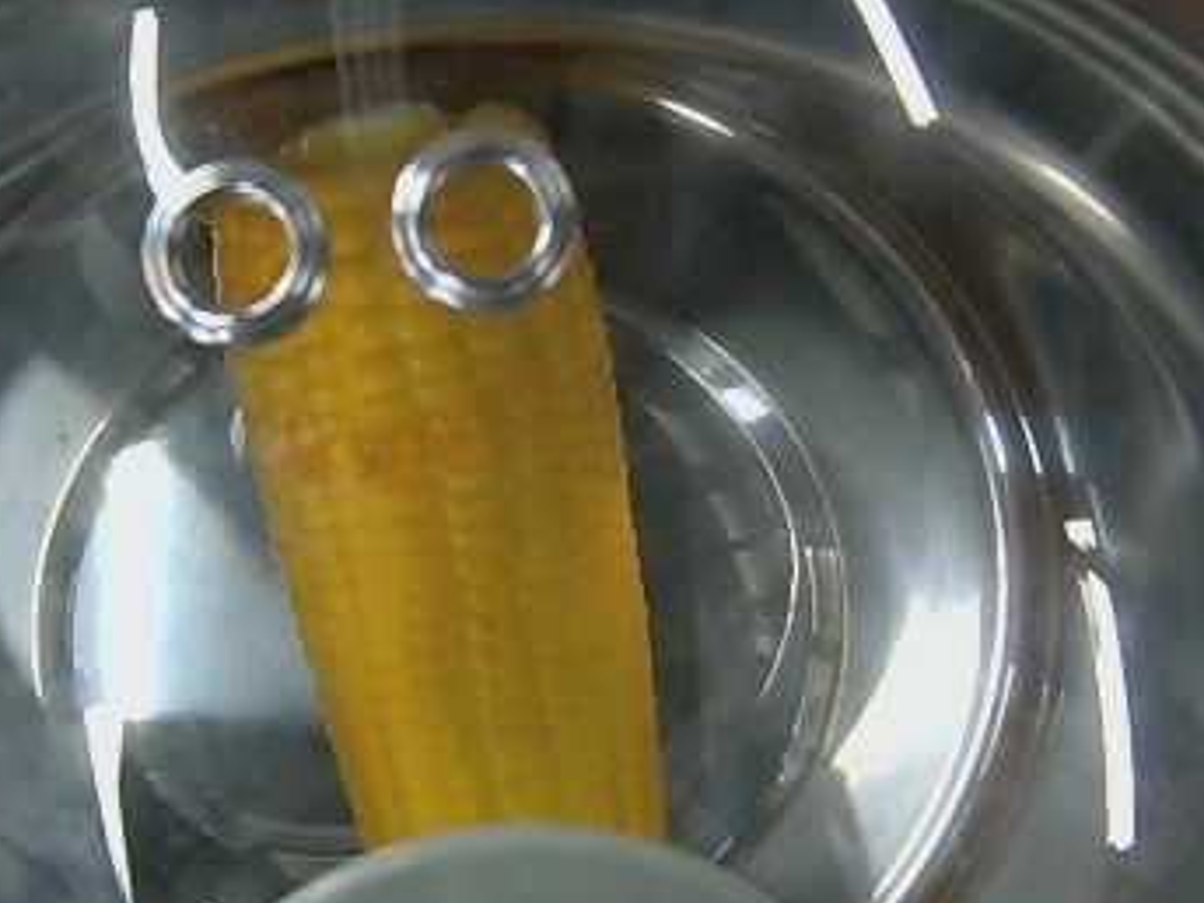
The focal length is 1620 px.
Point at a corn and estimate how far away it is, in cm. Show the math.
Location: (435, 449)
Edge pixels: (266, 510), (620, 460)
Size in the image = √((620 - 266)² + (510 - 460)²) = 358 px
True size ≈ 4.9 cm
Depth = focal length · true size / size in the image = 1620 · 4.9 / 358 = 22.2 cm
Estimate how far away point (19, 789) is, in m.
0.247
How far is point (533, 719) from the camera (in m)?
0.220
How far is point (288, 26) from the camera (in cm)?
17.3
